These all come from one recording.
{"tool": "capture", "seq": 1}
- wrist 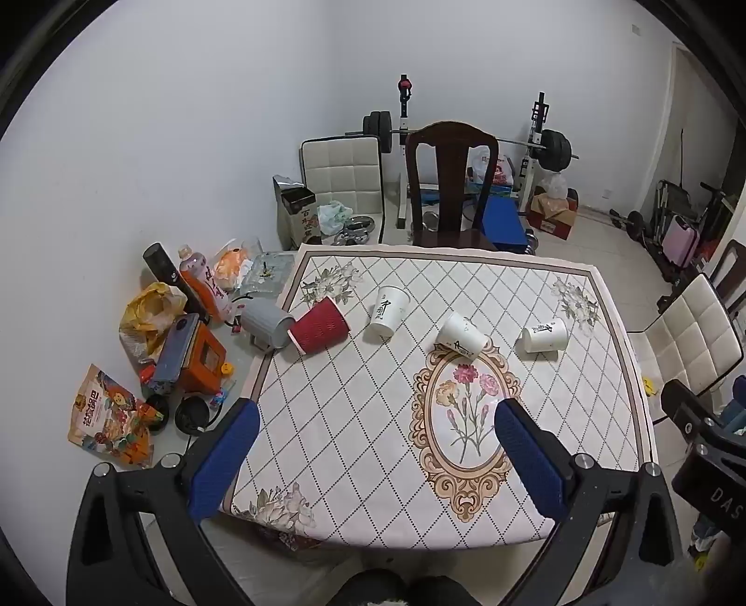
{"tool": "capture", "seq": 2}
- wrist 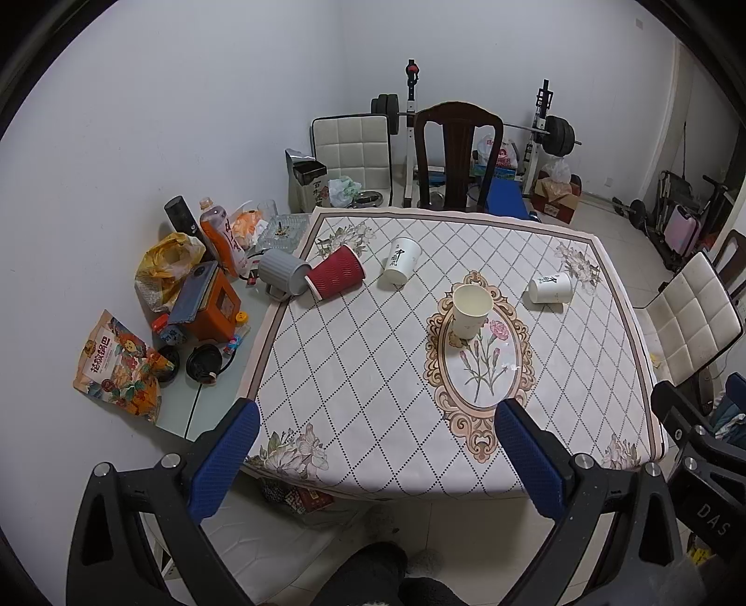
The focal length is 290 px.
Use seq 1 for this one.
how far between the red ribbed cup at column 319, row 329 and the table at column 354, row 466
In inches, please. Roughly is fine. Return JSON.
{"value_in": 10}
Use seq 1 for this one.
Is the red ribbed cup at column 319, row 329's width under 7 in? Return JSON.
{"value": true}
